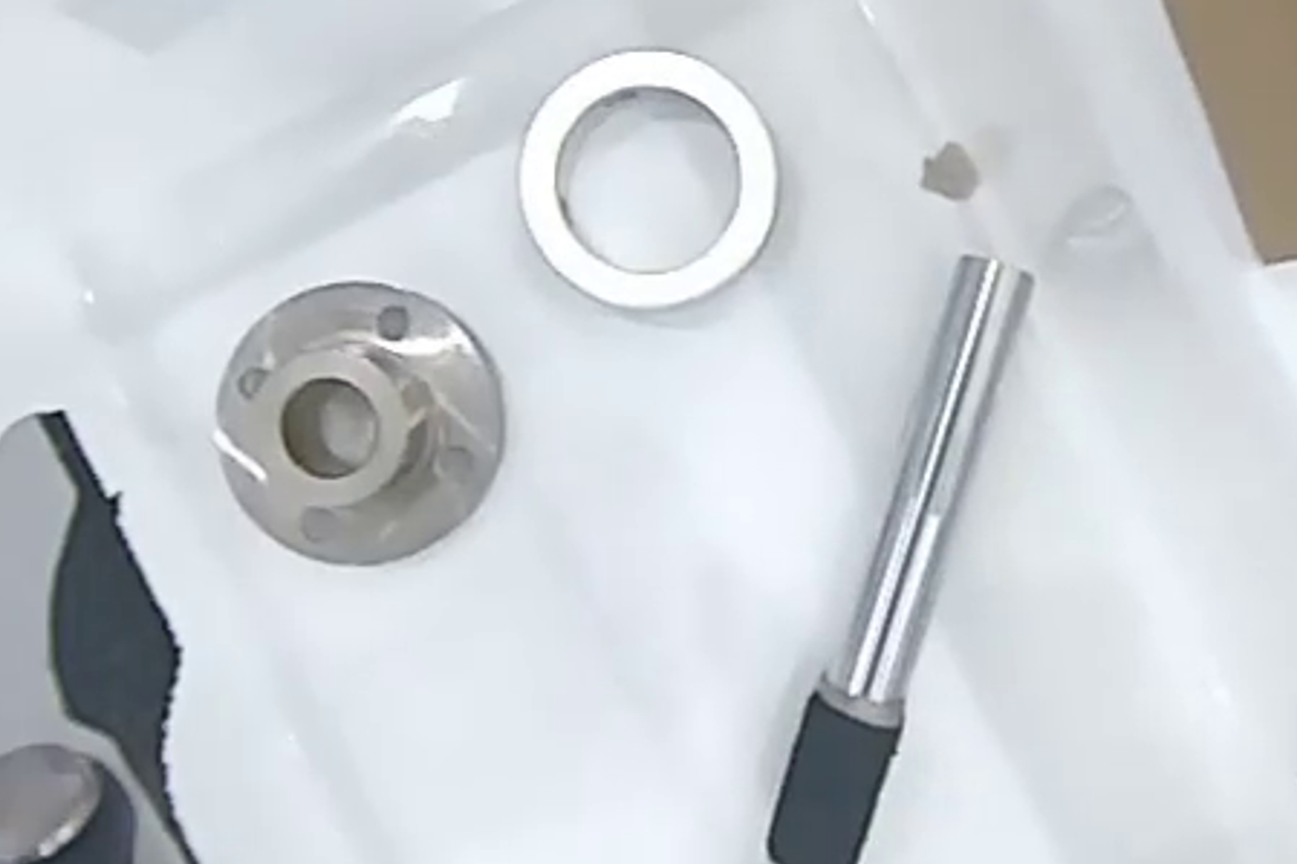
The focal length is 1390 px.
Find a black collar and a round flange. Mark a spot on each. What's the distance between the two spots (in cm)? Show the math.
Black collar: at (833, 787), depth ≈ 26.4 cm
Round flange: at (443, 411), depth ≈ 26.8 cm
Gap in the image plane ≈ 10.4 cm
Depth gap = 26.8 - 26.4 = 0.4 cm
Straight-line distance = √(gap in the image plane² + depth gap²) = √(10.4² + 0.4²) = 10.4 cm
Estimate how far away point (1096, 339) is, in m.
0.278
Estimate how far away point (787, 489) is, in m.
0.278
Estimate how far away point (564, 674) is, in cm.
27.8
